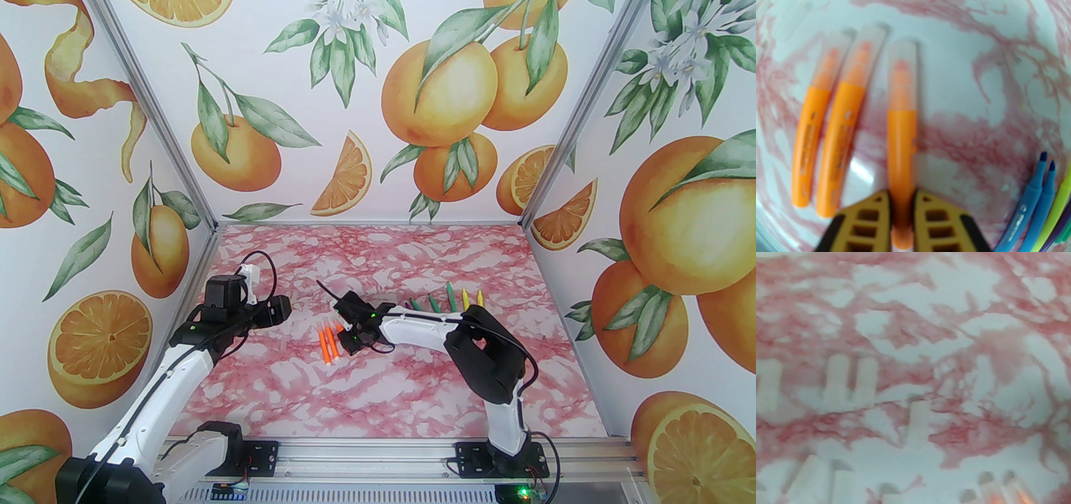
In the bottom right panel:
Of the point at (x=939, y=307) and the point at (x=813, y=374), the camera is closer to the point at (x=813, y=374).
The camera is separated from the point at (x=922, y=327) by 30.2cm.
A straight line from the point at (x=939, y=307) to the point at (x=803, y=324) would be 12.4cm long.
The Euclidean distance from the point at (x=922, y=327) to the point at (x=1017, y=285) measures 13.8cm.
Of the two, the point at (x=982, y=356) and the point at (x=1017, y=285), the farther is the point at (x=1017, y=285).
From the lens, the point at (x=924, y=367) is about 28.8cm away.
From where the picture was taken, the point at (x=803, y=324) is about 26.8cm away.
